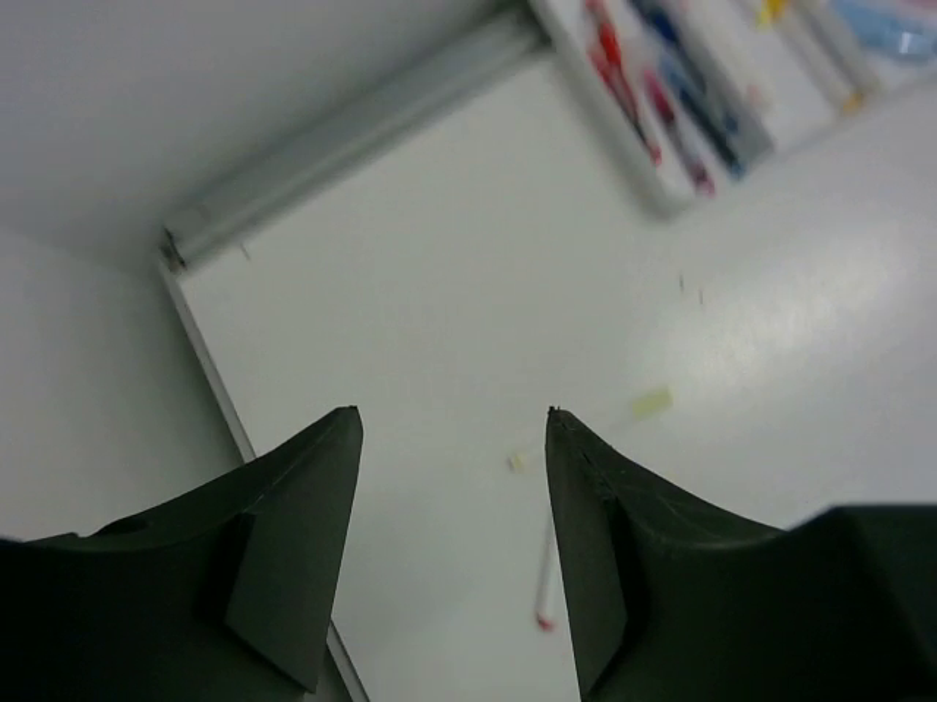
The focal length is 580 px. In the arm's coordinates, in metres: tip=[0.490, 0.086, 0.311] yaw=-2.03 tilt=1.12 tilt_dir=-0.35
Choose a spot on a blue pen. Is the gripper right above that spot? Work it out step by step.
Blue pen: pixel (671, 73)
Spot straight below the gripper: (550, 465)
Error right in the picture: about 0.109 m
Error up in the picture: about 0.298 m
Picture right, in the arm's axes = (cos(yaw), sin(yaw)) = (cos(-2.03), sin(-2.03)) = (-0.443, -0.896)
Picture up, in the arm's axes = (-sin(yaw), cos(yaw)) = (0.896, -0.443)
Move = error right * picture right + error up * picture up = 0.109 * (-0.443, -0.896) + 0.298 * (0.896, -0.443) = (0.219, -0.230) m
Target = tip + move = (0.490, 0.086) + (0.219, -0.230) = (0.709, -0.144) m
Length of the move = sqrt(0.219^2 + (-0.230)^2) = 0.318 m
Lined up (within 0.02 m)? 0.318 >= 0.02, so no
